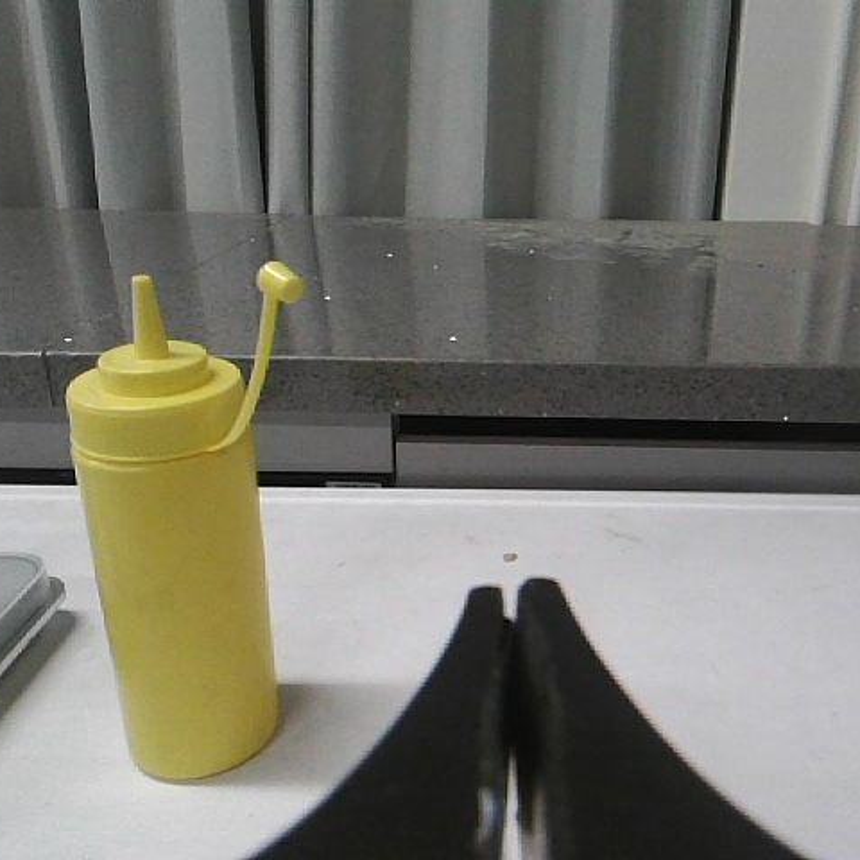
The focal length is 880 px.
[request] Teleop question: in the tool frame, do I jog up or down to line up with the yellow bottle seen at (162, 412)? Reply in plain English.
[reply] In the gripper's own frame, the vertical direction toward the yellow bottle seen at (162, 412) is down.
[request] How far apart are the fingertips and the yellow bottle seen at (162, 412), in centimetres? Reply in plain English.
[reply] The gap from the gripper tips to the yellow bottle seen at (162, 412) is around 23.0 cm.
